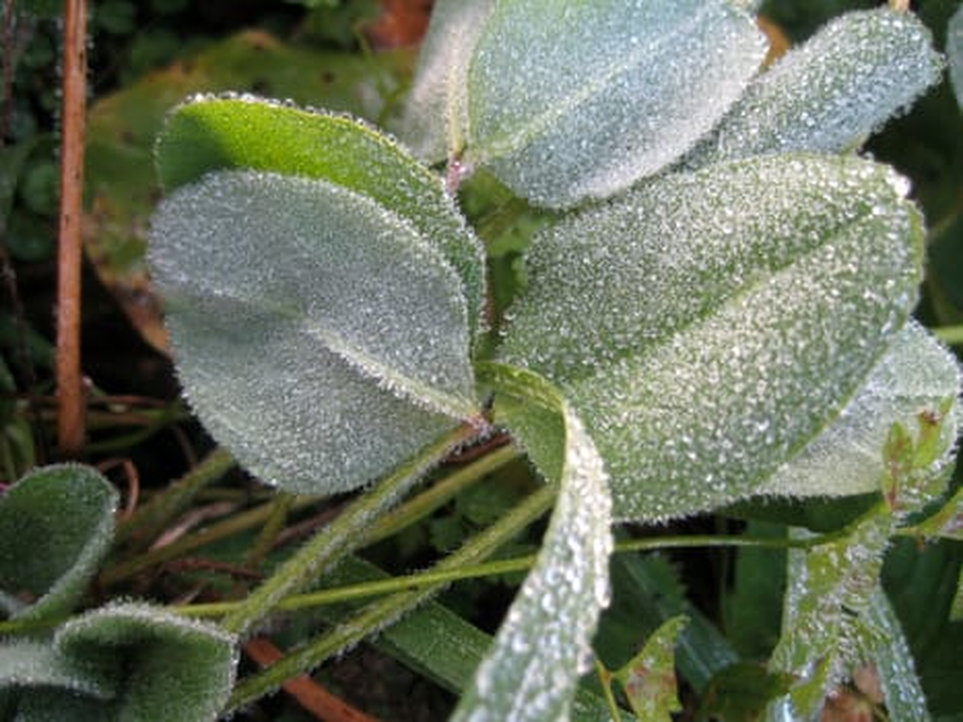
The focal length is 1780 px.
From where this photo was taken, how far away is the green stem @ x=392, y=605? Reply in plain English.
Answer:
The range from the camera to the green stem @ x=392, y=605 is 83 mm.
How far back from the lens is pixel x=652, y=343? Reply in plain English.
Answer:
From where the picture was taken, pixel x=652, y=343 is about 74 mm away.
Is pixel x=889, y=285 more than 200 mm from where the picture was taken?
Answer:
no
